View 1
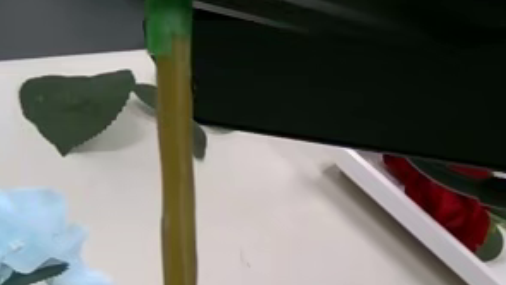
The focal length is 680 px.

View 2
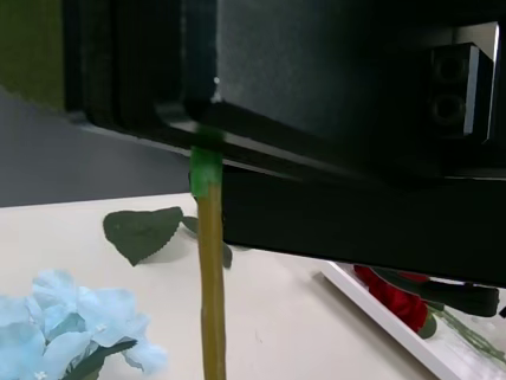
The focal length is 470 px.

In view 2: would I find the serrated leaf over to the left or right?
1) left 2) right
1
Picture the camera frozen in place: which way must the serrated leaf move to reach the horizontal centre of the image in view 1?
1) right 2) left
1
